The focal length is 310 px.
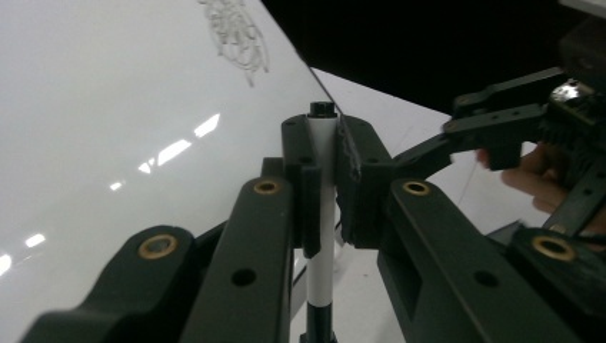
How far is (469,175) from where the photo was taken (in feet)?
1.227

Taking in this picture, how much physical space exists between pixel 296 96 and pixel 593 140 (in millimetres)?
209

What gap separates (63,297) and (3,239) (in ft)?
0.134

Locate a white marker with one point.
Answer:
(325, 177)

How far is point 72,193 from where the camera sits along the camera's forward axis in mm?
174

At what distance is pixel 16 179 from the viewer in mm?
162

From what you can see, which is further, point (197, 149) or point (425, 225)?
point (197, 149)

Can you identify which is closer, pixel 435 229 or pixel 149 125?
pixel 435 229

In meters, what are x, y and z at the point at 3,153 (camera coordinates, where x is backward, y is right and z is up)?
(-0.162, -0.158, 0.010)

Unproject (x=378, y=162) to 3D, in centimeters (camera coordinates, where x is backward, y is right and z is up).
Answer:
(-8.4, 2.0, 0.3)

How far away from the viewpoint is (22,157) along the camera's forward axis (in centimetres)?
16.6

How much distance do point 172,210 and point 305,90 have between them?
0.164m

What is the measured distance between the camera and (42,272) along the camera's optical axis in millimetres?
158

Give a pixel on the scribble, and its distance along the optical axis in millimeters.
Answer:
(236,32), 268 millimeters

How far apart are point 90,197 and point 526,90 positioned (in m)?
0.267

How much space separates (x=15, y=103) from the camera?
0.560 ft

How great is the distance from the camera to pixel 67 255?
165mm

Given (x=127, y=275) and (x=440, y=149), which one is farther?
(x=440, y=149)

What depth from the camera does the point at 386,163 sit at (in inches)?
3.29
